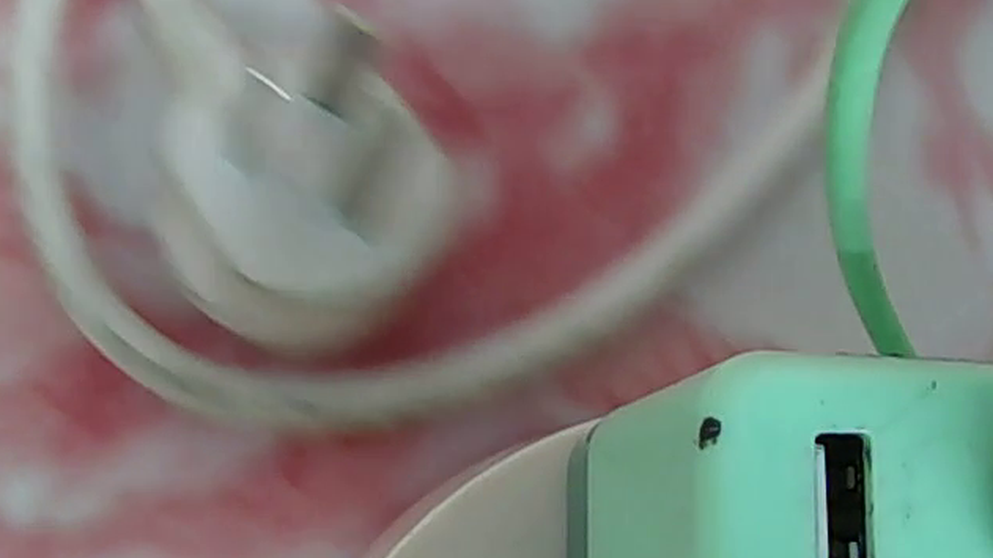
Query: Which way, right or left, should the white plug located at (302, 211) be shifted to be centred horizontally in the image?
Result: Right.
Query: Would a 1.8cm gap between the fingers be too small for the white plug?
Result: Yes.
